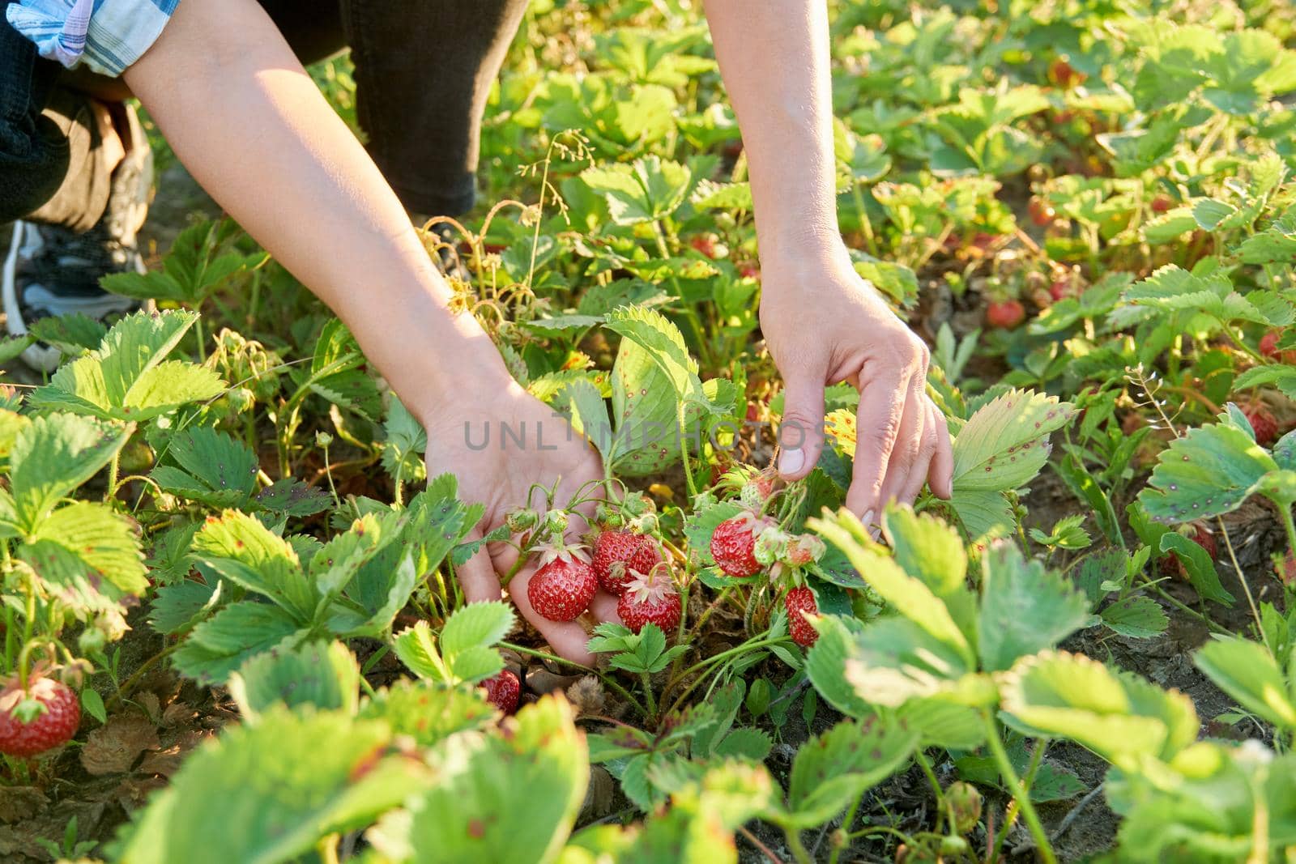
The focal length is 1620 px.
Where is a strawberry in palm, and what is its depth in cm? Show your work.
Location: (563, 583)
Endpoints: (550, 619), (574, 546)
Size in the image = √((574 - 550)² + (619 - 546)²) = 77 px
Real size ≈ 3.2 cm
Distance from the camera = focal length × real size / size in the image = 1620 × 3.2 / 77 = 67.3 cm
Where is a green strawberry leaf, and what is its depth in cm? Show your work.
Location: (1097, 708)
Endpoints: (1003, 680), (1195, 734)
Size in the image = √((1195 - 1003)² + (734 - 680)²) = 199 px
Real size ≈ 6.1 cm
Distance from the camera = focal length × real size / size in the image = 1620 × 6.1 / 199 = 49.7 cm
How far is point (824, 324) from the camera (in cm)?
69.6
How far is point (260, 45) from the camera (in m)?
0.729
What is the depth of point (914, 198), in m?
0.988
